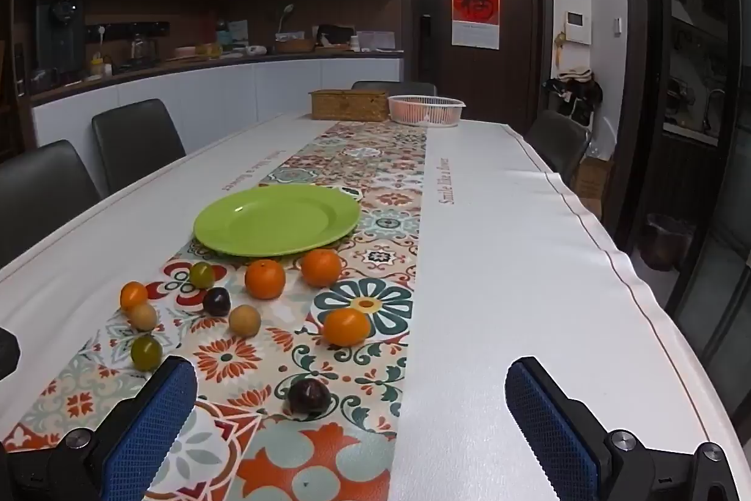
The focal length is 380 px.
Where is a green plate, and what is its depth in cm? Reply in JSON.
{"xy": [276, 218], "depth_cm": 51.8}
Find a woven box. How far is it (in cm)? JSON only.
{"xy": [330, 105], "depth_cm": 123.6}
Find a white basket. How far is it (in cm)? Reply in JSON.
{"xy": [415, 111], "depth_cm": 116.3}
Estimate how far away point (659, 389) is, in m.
0.23
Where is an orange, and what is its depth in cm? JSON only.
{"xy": [266, 276], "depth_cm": 35.0}
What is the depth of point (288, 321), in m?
0.33
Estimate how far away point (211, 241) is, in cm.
43.6
